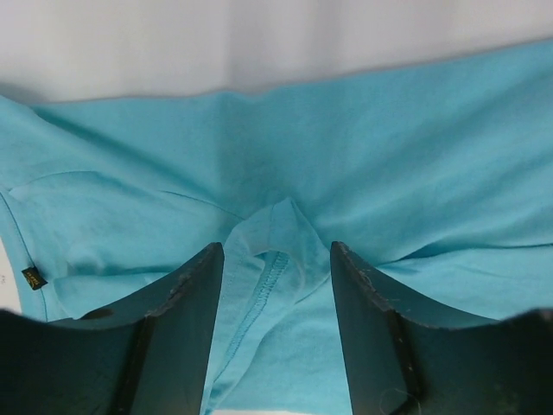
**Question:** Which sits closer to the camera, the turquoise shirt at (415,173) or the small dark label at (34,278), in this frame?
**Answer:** the turquoise shirt

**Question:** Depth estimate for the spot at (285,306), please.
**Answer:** 6.9 in

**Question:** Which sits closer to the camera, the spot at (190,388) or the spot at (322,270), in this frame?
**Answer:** the spot at (190,388)

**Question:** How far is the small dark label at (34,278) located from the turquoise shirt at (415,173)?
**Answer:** 9.7 in

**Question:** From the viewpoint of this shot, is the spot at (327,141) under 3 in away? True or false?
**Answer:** false

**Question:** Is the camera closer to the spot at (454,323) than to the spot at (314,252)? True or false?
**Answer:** true

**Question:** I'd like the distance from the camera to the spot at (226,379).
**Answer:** 8.4 in

